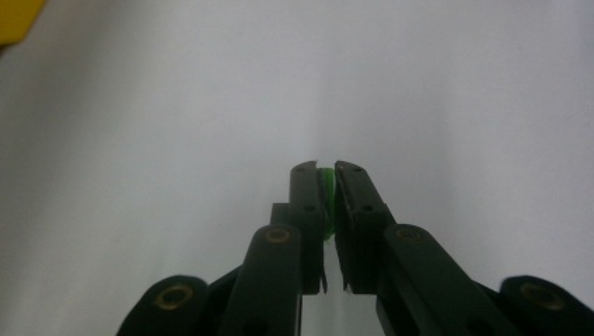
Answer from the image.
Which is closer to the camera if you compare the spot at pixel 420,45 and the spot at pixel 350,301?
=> the spot at pixel 350,301
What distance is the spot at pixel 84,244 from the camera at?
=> about 12.3 cm
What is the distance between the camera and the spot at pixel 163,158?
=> about 13.5 cm
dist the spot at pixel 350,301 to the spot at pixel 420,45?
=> about 13.3 cm
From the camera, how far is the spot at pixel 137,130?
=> about 13.8 cm
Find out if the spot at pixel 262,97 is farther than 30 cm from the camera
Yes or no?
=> no
